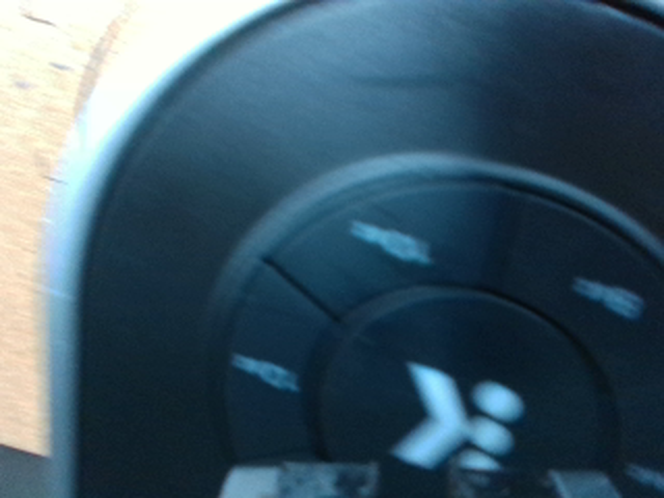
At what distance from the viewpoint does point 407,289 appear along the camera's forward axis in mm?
81

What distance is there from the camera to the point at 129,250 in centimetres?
8.7

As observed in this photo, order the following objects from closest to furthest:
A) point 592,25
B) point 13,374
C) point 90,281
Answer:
point 592,25
point 90,281
point 13,374

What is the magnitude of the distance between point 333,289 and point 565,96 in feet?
0.119

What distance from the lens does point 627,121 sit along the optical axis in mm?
71

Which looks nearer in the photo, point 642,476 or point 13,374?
point 642,476

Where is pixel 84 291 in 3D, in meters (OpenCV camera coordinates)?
(-0.036, 0.006, 0.090)

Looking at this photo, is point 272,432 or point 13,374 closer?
point 272,432

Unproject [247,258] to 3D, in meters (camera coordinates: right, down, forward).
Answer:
(-0.013, 0.001, 0.084)

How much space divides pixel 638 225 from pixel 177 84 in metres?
0.057

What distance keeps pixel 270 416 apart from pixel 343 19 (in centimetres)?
5.4

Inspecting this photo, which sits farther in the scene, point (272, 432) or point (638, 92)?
point (272, 432)

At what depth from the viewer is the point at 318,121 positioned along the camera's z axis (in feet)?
0.251

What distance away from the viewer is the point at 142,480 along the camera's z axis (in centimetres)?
10.0

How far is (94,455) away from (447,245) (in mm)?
65

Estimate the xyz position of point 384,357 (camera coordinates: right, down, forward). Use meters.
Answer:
(0.006, 0.015, 0.085)

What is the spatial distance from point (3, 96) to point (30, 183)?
58 millimetres

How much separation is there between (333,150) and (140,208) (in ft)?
0.090

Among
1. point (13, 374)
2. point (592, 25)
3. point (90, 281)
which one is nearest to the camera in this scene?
point (592, 25)

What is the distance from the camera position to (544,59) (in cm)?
7.0

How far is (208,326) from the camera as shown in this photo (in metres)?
0.088

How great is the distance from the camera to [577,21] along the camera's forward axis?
6.9 cm

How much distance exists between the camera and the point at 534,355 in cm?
8.1
